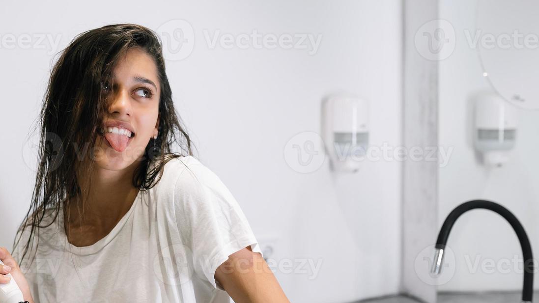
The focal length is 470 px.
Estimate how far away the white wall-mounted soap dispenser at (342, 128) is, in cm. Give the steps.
Endpoints: (345, 93), (344, 172)
True size ≈ 20.9 cm
Size in pixels = √((345 - 344)² + (172 - 93)²) = 79 px
Distance = focal length · true size / size in pixels = 470 · 20.9 / 79 = 124.3 cm
